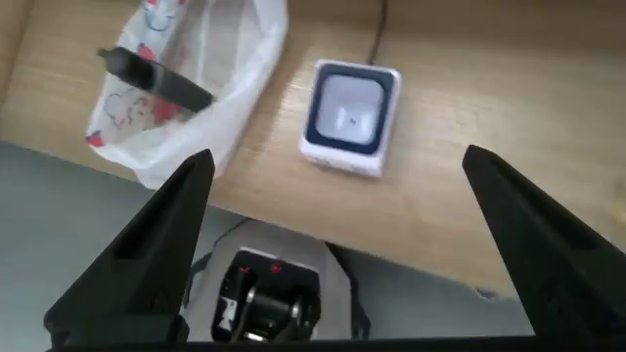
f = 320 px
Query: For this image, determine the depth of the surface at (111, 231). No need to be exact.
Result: Approximately 136 cm.
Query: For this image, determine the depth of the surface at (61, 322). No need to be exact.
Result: Approximately 6 cm.
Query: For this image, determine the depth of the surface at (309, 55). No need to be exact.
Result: Approximately 42 cm.
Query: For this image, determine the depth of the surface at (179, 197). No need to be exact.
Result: Approximately 10 cm.
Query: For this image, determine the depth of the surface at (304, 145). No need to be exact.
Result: Approximately 35 cm.
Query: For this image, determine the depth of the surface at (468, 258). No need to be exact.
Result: Approximately 35 cm.
